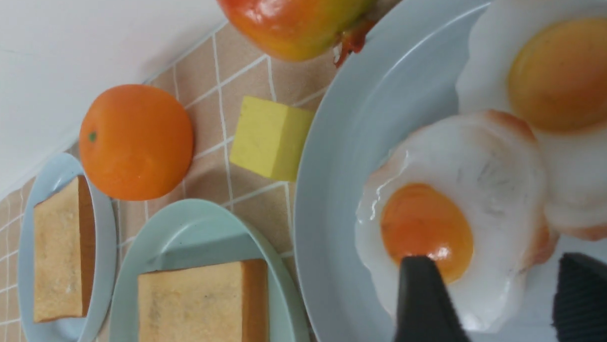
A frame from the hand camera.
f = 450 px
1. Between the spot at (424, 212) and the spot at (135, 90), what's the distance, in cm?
The real-world distance between the spot at (424, 212) and the spot at (135, 90) is approximately 21.6 centimeters.
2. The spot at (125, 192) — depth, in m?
Measured from the camera, the spot at (125, 192) is 0.301 meters away.
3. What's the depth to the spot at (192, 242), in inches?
The distance from the camera to the spot at (192, 242) is 11.7 inches.
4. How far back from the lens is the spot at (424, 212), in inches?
The camera is separated from the spot at (424, 212) by 6.2 inches.
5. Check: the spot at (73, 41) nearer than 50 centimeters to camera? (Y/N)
Y
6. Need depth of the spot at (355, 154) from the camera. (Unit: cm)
The spot at (355, 154) has a depth from the camera of 21.0 centimeters.
